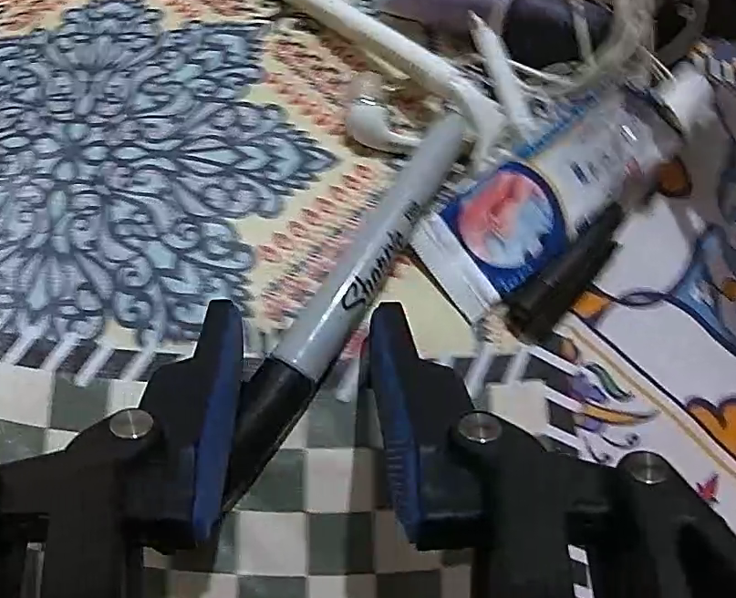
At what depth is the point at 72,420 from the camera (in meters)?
0.112

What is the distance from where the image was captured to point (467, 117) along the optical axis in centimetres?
14.7

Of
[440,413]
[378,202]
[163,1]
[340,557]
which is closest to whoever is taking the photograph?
[440,413]

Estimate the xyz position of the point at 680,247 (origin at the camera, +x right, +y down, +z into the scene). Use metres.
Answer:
(0.100, -0.011, 0.158)

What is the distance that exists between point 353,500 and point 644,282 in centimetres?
10.1

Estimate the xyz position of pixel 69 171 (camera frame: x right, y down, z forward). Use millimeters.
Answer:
(-81, -32, 134)

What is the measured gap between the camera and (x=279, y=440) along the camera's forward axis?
4.58 inches

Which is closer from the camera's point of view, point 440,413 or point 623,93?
point 440,413

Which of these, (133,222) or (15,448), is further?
(133,222)

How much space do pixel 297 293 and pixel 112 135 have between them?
70 millimetres

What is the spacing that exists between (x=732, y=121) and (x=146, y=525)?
0.236m

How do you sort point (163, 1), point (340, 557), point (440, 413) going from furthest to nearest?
1. point (163, 1)
2. point (340, 557)
3. point (440, 413)

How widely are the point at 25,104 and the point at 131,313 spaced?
7.9 centimetres

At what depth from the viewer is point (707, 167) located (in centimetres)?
17.4

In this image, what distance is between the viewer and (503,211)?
0.460ft

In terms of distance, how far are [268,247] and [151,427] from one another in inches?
2.70

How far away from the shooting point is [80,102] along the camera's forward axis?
0.143m

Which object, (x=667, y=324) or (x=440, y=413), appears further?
(x=667, y=324)

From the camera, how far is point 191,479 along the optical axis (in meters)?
0.073

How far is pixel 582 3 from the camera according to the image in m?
0.147

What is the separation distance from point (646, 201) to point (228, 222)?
128mm

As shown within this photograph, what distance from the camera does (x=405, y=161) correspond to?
0.153 meters

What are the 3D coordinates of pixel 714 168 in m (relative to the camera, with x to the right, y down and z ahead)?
(0.129, -0.040, 0.174)
